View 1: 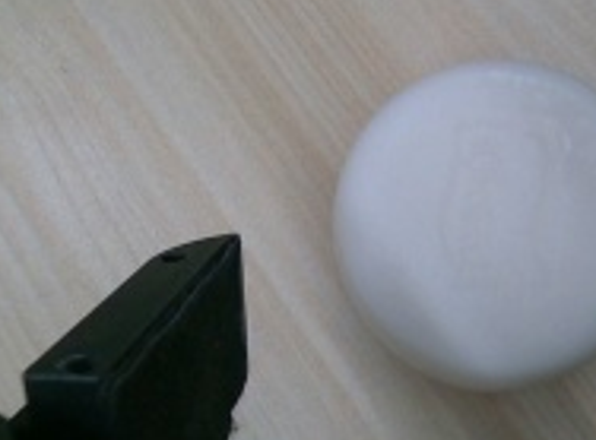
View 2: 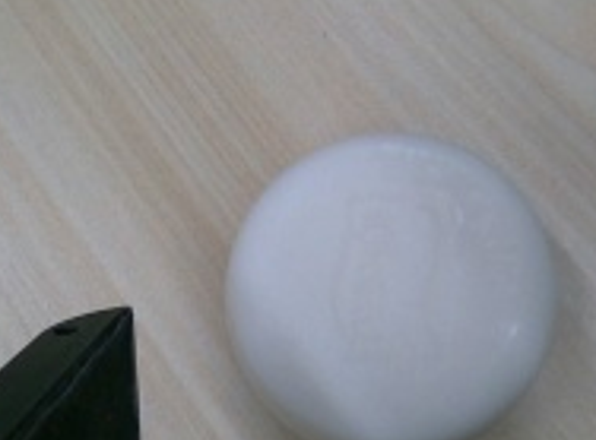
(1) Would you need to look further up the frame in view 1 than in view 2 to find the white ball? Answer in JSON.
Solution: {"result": "yes"}
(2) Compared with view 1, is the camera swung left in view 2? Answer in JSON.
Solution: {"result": "no"}
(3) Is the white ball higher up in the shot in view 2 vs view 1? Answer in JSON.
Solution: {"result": "no"}
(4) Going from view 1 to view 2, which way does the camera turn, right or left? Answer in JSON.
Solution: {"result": "right"}
